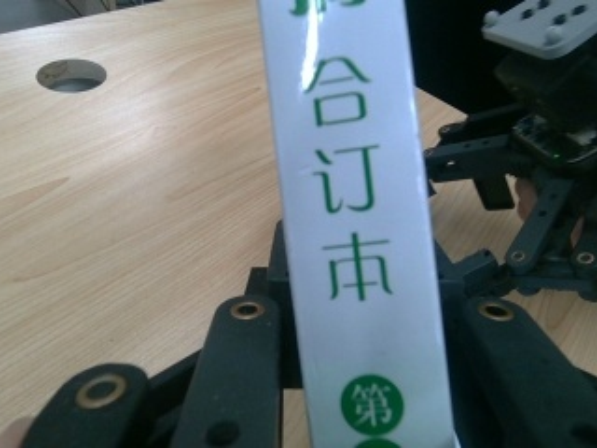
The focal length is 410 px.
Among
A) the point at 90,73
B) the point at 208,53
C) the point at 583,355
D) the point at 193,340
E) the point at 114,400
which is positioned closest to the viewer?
the point at 114,400

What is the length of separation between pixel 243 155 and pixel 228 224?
0.220 ft

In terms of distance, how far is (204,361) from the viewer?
0.064 metres

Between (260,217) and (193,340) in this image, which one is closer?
(193,340)

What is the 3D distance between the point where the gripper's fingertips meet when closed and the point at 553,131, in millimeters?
137

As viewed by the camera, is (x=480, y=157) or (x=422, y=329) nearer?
(x=422, y=329)

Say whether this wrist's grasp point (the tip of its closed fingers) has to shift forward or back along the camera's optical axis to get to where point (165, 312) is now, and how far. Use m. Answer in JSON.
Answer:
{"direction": "forward", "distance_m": 0.093}

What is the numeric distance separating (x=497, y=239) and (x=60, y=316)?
0.271m

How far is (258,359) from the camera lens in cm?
6.4

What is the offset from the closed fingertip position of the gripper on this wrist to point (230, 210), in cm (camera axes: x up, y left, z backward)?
(1.5, 5.6, -14.5)

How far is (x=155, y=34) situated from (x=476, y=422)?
1.374 ft

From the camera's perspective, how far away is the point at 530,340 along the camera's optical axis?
0.065 meters

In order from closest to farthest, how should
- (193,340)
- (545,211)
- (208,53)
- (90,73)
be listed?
1. (545,211)
2. (193,340)
3. (90,73)
4. (208,53)

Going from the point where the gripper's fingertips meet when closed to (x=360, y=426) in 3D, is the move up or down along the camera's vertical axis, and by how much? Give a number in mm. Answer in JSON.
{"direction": "down", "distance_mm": 26}

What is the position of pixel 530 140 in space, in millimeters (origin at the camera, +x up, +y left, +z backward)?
(40, -111, -190)

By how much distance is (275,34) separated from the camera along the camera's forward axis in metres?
0.059

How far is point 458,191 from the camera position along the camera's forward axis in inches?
12.17

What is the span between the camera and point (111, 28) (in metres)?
0.378

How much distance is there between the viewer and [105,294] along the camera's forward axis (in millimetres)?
206

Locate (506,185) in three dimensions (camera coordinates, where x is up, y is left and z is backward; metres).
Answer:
(0.023, -0.122, -0.234)

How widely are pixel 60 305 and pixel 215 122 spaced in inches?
6.78

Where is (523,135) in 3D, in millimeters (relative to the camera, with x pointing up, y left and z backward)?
(43, -110, -195)

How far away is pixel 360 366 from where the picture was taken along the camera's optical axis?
2.45 inches

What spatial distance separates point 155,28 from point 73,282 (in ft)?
0.948

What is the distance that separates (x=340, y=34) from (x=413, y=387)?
0.054 meters

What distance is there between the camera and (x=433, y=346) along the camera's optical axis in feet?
0.199

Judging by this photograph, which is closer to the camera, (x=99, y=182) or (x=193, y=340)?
(x=193, y=340)
